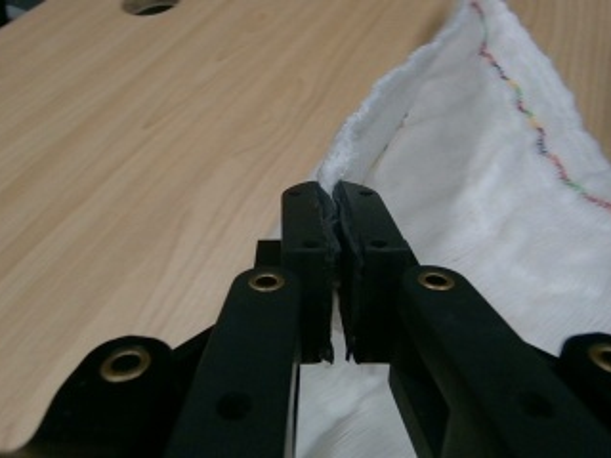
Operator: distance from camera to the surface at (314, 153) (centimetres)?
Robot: about 23.2 centimetres
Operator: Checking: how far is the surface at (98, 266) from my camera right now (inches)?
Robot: about 7.6 inches
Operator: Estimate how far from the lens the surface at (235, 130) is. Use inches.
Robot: about 9.6 inches
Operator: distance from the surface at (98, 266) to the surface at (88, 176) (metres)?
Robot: about 0.061 metres
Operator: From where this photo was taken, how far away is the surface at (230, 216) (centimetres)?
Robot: about 20.8 centimetres
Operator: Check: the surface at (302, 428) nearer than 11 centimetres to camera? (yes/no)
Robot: no
